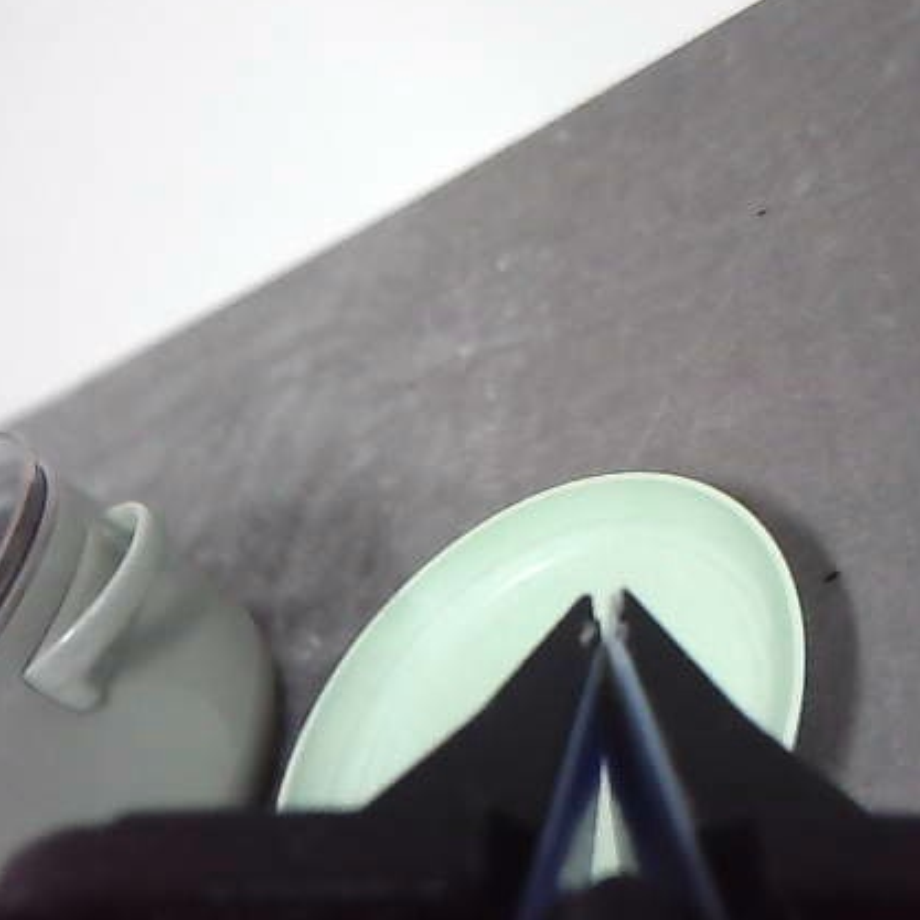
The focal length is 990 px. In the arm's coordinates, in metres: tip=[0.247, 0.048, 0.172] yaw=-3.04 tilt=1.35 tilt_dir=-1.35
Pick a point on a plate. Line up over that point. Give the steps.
Plate: pixel (526, 607)
Spot straight below the gripper: below the image
Error right in the image ≈ -0.113 m
Error up in the image ≈ 0.181 m
Image right, in the arm's axes = (cos(yaw), sin(yaw)) = (cos(-3.04), sin(-3.04)) = (-0.995, -0.101)
Image up, in the arm's axes = (-sin(yaw), cos(yaw)) = (0.101, -0.995)
Move = error right × image right + error up × image up = -0.113 × (-0.995, -0.101) + 0.181 × (0.101, -0.995) = (0.131, -0.169) m
Goal = tip + move = (0.247, 0.048) + (0.131, -0.169) = (0.378, -0.121) m
Distance to move = √(0.131² + (-0.169)²) = 0.214 m
Lined up before moving (within 0.02 m)? 0.214 ≥ 0.02, so no
